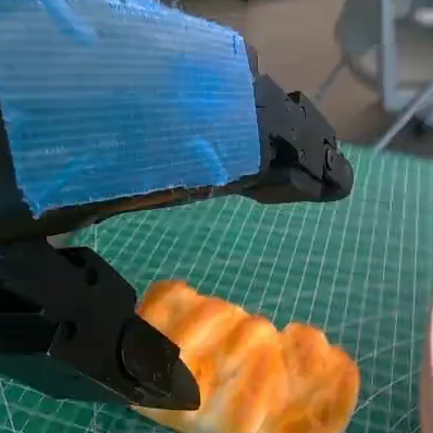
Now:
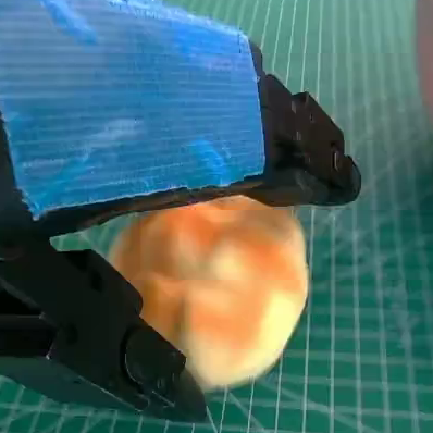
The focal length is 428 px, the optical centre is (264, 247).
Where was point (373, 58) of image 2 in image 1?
[388, 303]
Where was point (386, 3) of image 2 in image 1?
[412, 231]
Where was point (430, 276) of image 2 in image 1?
out of view
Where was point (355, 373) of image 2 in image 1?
out of view
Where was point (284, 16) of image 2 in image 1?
[306, 230]
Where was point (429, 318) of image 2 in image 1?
out of view
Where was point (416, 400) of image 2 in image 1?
out of view
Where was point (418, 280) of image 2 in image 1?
out of view
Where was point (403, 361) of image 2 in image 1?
out of view
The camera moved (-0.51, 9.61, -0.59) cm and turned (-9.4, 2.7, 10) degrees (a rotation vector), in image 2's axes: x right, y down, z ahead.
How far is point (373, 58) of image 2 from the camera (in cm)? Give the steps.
Match in image 1: (388, 303)
Lens distortion: small
Corrected for the turn = (388, 303) rotated by (9.4, -2.7, -10) degrees = (368, 212)
Disparity in y = 212 - 58 = 154 px
Pixels from centre = 212 - 247 = -35 px
Depth = (focal length · move down - pixels from centre · move ahead) / disparity = (428 · 9.61 - (-35) · (-0.59)) / 154 = (4113.08 - 20.65) / 154 = 4092.43 / 154 = 26.6 cm
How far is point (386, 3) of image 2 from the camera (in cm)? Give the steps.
Match in image 1: (412, 231)
Lens distortion: small
Corrected for the turn = (412, 231) rotated by (9.4, -2.7, -10) degrees = (382, 136)
Disparity in y = 136 - 3 = 133 px
Pixels from centre = 136 - 247 = -111 px
Depth = (focal length · move down - pixels from centre · move ahead) / disparity = (428 · 9.61 - (-111) · (-0.59)) / 133 = (4113.08 - 65.49) / 133 = 4047.59 / 133 = 30.4 cm
